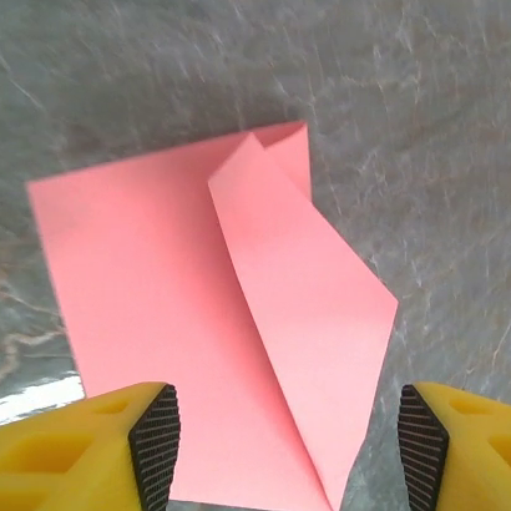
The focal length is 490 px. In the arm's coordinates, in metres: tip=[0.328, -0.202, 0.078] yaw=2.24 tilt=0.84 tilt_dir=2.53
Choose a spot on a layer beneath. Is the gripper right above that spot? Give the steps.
Layer beneath: at (200, 296)
Spot straight below the gripper: (117, 311)
Gap right in the picture: about 0.028 m
Gap up in the picture: about -0.004 m
Picture right, in the arm's axes = (cos(yaw), sin(yaw)) = (cos(2.24), sin(2.24)) = (-0.620, 0.784)
Picture up, in the arm's axes = (-sin(yaw), cos(yaw)) = (-0.784, -0.620)
Move = gap right * picture right + gap up * picture up = 0.028 * (-0.620, 0.784) + (-0.004) * (-0.784, -0.620) = (-0.014, 0.024) m
New position = tip + move = (0.328, -0.202) + (-0.014, 0.024) = (0.314, -0.178) m
Length of the move = sqrt((-0.014)^2 + 0.024^2) = 0.028 m
Lined up (within 0.02 m)? 0.028 >= 0.02, so no
